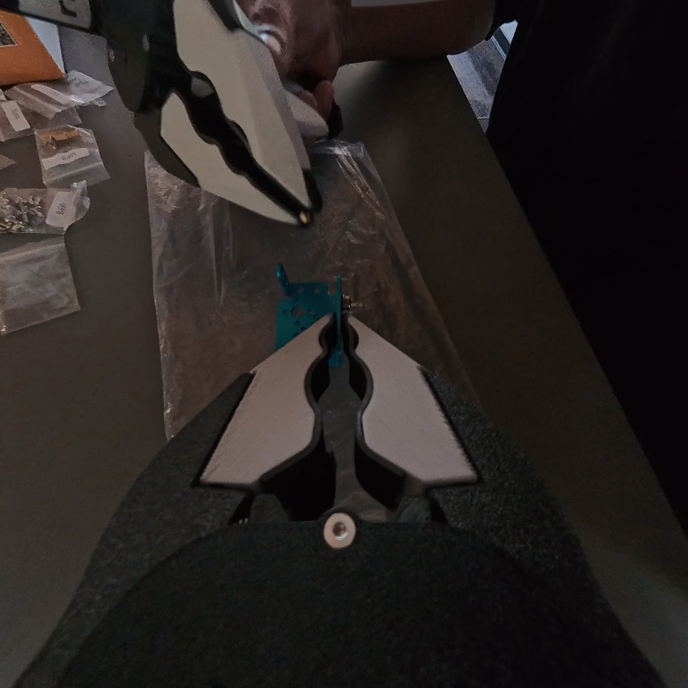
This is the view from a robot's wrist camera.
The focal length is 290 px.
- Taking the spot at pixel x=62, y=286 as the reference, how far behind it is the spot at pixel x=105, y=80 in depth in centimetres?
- Around 6.8 cm
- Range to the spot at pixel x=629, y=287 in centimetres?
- Around 17.6 cm
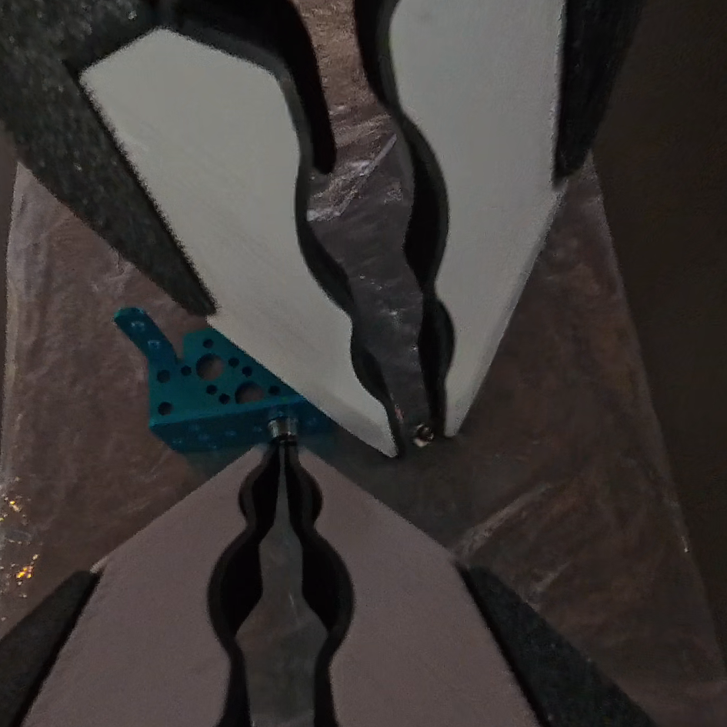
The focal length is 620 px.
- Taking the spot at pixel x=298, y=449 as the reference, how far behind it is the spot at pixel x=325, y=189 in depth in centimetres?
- Around 6.8 cm
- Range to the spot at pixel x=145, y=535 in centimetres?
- Around 9.5 cm
